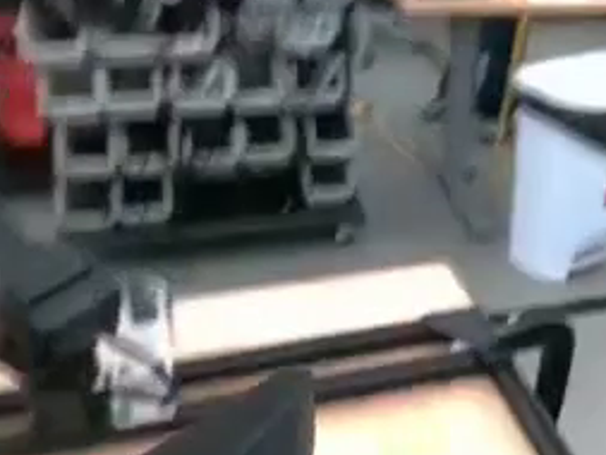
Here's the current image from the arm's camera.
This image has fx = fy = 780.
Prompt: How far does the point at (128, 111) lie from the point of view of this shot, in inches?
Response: 87 in, roughly.

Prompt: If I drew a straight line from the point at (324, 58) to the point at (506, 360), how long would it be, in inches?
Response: 67 in or so.

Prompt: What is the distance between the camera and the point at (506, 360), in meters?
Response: I'd estimate 0.69 m.

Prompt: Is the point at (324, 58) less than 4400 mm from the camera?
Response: yes

